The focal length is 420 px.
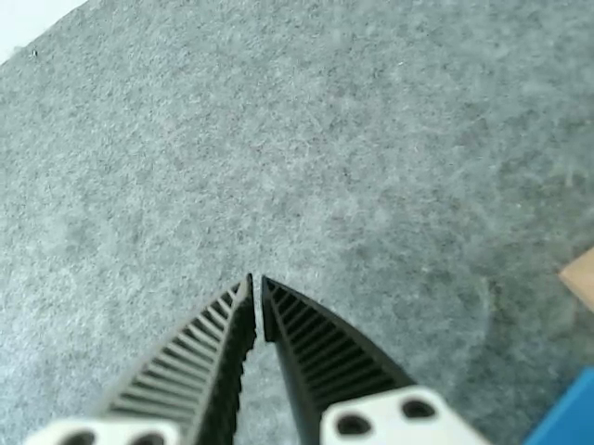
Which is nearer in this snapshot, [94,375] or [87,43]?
[94,375]

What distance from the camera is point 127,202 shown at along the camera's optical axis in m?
0.217

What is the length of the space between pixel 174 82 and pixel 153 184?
0.060m

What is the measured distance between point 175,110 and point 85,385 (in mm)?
143

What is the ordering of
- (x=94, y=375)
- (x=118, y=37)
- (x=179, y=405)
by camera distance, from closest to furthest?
(x=179, y=405), (x=94, y=375), (x=118, y=37)

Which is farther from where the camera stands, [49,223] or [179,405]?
[49,223]

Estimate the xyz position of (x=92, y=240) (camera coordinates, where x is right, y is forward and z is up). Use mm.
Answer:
(-101, 218, -11)

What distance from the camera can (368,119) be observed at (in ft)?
0.617

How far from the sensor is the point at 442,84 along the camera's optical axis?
0.181 m

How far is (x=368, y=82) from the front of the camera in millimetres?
193

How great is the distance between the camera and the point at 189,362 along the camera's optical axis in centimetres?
9.0

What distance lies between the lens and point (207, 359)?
9.0 centimetres

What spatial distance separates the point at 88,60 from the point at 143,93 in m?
0.056

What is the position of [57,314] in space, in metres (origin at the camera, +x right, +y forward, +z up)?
(-0.116, 0.213, -0.048)

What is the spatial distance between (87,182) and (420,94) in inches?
6.94

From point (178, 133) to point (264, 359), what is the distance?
12.3cm

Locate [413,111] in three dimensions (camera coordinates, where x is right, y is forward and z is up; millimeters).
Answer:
(54, 182, 47)

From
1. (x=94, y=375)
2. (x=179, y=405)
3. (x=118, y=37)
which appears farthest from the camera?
(x=118, y=37)

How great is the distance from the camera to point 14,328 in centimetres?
21.8

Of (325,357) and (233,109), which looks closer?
(325,357)

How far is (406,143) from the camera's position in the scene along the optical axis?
179 millimetres

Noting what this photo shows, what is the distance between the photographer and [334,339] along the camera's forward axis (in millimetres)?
98

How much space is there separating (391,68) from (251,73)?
0.070 m
